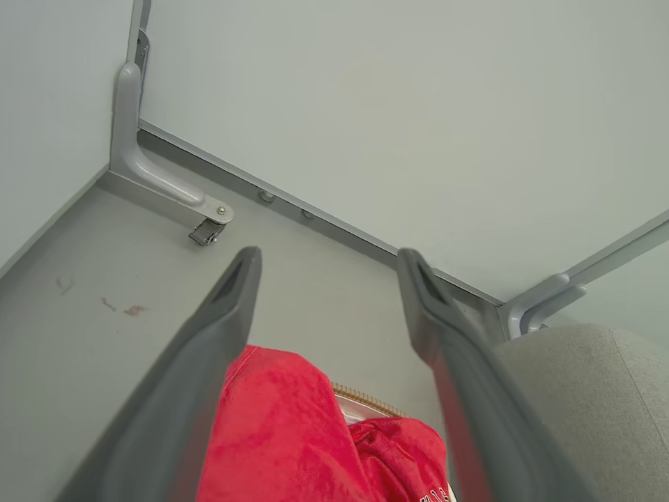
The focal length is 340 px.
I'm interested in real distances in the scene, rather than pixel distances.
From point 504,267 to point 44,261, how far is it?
2.852 ft

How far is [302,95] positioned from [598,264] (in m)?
0.725

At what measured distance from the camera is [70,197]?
443 mm

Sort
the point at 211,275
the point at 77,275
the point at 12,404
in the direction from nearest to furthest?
the point at 12,404 → the point at 77,275 → the point at 211,275

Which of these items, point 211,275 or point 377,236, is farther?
point 377,236

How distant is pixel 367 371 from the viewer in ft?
2.108

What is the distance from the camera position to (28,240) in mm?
392

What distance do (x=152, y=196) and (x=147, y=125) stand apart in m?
0.133

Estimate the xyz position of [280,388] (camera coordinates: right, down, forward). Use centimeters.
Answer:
(-5.9, 15.2, 38.0)

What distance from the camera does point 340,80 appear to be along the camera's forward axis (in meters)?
0.522

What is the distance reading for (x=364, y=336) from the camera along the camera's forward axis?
27.07 inches

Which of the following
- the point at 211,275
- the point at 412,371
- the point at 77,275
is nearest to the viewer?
the point at 77,275

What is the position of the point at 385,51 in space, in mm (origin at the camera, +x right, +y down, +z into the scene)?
(74, -290, 486)

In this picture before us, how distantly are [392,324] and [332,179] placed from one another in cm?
33.5

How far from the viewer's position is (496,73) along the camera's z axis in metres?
0.495

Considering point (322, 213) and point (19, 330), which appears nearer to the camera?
point (19, 330)

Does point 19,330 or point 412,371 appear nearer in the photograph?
point 19,330

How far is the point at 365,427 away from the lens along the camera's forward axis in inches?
17.31

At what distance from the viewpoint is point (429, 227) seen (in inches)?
28.54

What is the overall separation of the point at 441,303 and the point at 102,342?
50.9cm

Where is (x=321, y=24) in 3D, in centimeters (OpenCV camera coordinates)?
(-1.7, -32.0, 46.6)

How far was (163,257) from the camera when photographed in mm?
562

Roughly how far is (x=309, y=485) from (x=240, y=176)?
531 mm
